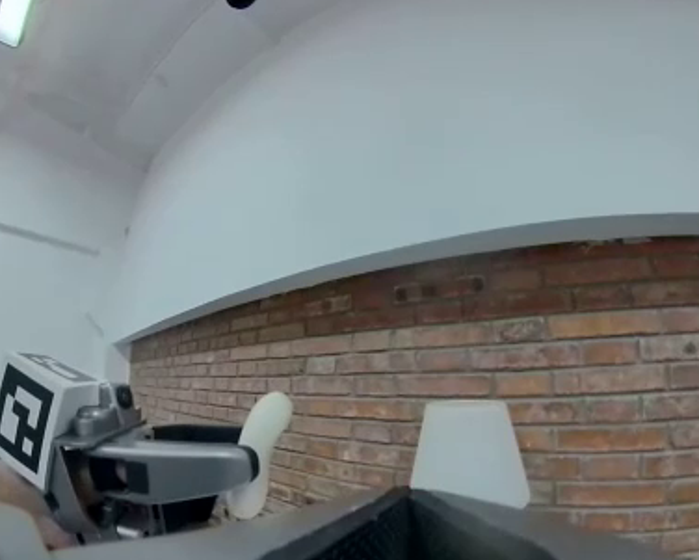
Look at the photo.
Of the spot at (564, 443) and the spot at (264, 430), which has the smaller depth?
Answer: spot at (264, 430)
Report the depth value at the spot at (489, 345). In m, please.
Answer: 0.519
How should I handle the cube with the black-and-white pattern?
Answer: Hold it gently and avoid smudging or covering its printed pattern.
the depth at the spot at (562, 173) in m?
Answer: 0.418
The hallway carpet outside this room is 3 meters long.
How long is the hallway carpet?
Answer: The hallway carpet is 3 meters long.
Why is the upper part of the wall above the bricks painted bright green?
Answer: It isn't green; it's white.
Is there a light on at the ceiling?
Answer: Yes, in the upper left corner.
